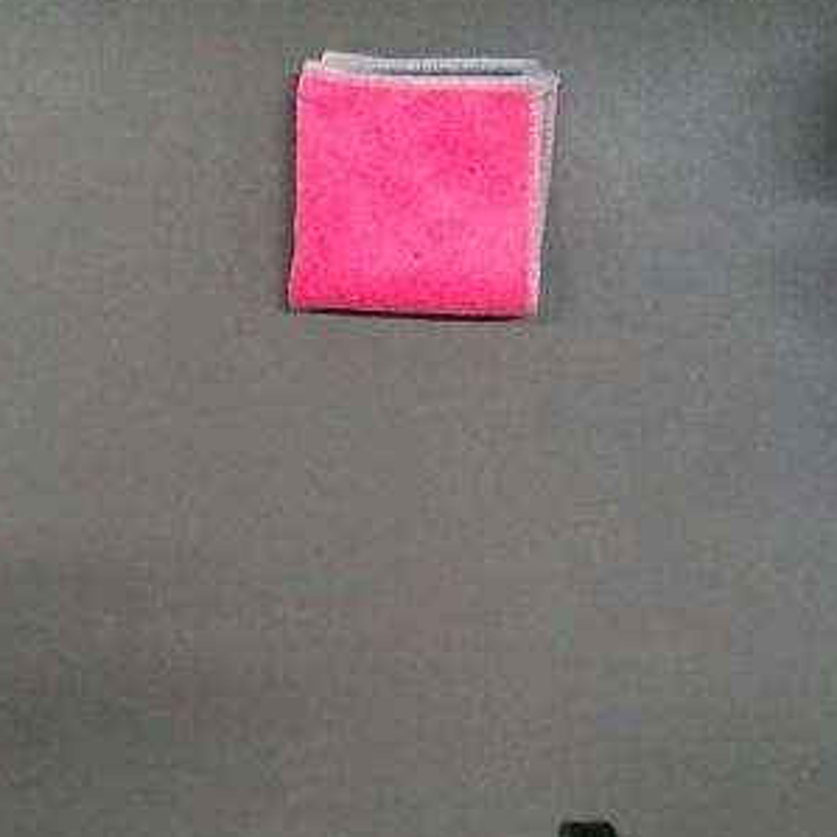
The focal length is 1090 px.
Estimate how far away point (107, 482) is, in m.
0.571
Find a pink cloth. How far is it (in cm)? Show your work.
Position in the image: (424, 166)
Edge pixels: (417, 311), (427, 62)
Size in pixels = √((427 − 417)² + (311 − 62)²) = 249 px
Actual size ≈ 11.8 cm
Depth = focal length × actual size / size in pixels = 1090 × 11.8 / 249 = 51.7 cm
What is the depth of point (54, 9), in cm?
53.1
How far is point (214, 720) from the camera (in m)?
0.589
